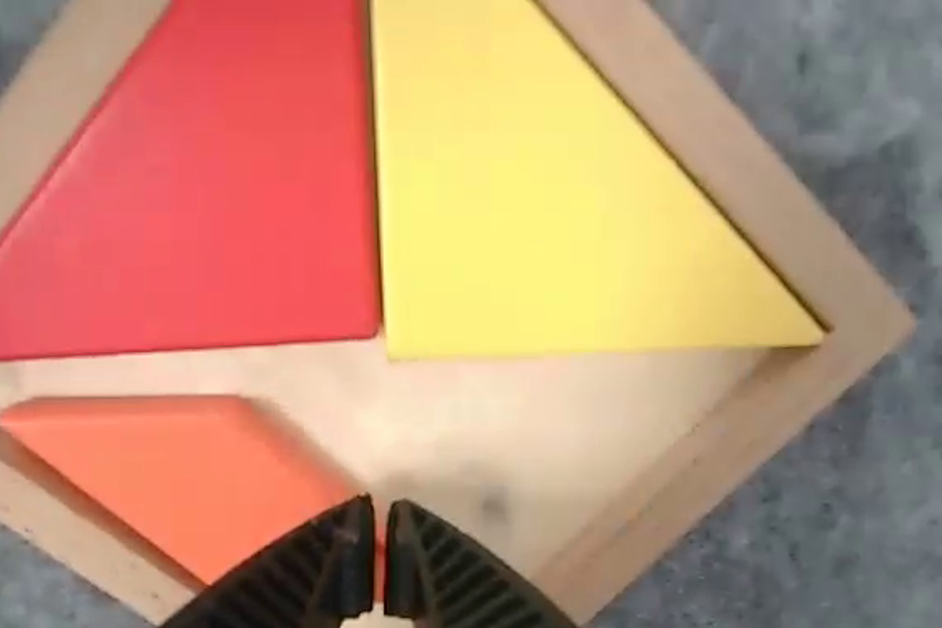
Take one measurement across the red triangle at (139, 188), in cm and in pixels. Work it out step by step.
Actual size ≈ 4.0 cm
Endpoints: (132, 58), (150, 351)
Apparent size = √((150 − 132)² + (351 − 58)²) = 294 px
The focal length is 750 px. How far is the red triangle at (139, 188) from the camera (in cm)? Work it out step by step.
Distance from the camera = focal length × actual size ÷ apparent size = 750 × 4.0 ÷ 294 = 10.2 cm
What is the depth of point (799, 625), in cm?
14.7
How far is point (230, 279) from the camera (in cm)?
11.1
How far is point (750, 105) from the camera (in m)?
0.12
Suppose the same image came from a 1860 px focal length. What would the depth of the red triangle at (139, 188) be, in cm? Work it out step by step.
Distance from the camera = focal length × actual size ÷ apparent size = 1860 × 4.0 ÷ 294 = 25.3 cm
